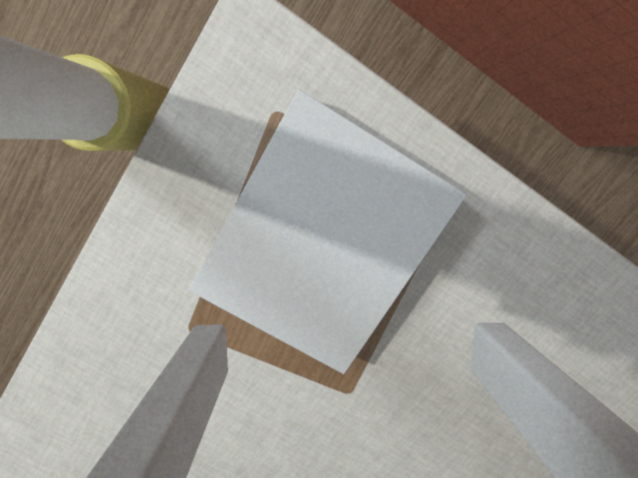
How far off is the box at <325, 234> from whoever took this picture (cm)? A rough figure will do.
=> 37 cm
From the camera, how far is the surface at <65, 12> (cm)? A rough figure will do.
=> 106 cm
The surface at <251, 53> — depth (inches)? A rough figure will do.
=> 15 in
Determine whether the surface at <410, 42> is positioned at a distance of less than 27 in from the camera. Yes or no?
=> no
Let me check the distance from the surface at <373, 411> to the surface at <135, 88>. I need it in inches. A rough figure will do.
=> 18 in
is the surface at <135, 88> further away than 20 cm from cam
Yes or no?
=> yes
